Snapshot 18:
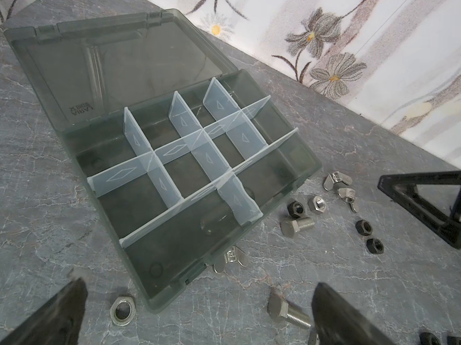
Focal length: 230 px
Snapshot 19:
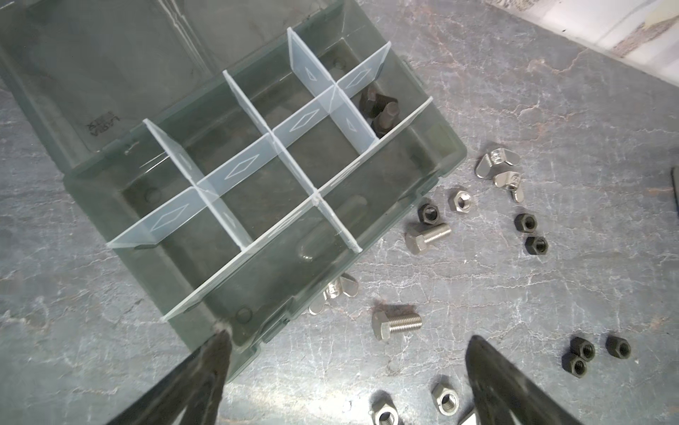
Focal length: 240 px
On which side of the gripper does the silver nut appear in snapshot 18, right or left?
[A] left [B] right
[B] right
